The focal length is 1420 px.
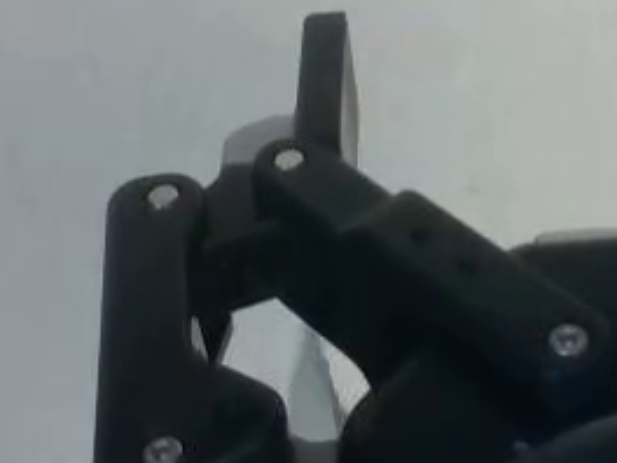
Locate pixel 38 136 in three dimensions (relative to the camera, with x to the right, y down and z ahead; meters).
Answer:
(-0.111, -0.039, 0.596)

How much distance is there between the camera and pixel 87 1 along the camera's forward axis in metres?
0.555

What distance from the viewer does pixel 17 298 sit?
25.72 inches

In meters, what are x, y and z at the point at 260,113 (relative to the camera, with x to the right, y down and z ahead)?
(-0.020, -0.049, 0.591)

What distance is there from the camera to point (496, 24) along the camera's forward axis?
56.5cm

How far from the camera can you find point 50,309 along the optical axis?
2.162ft

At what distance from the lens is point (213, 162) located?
1.985 ft

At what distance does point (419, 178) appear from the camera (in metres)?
0.615

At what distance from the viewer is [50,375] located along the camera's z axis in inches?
27.01

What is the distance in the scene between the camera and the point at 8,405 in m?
0.698

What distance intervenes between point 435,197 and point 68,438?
23.0 cm

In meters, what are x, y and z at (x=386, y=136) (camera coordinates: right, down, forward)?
(0.033, -0.040, 0.600)

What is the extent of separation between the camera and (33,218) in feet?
2.045
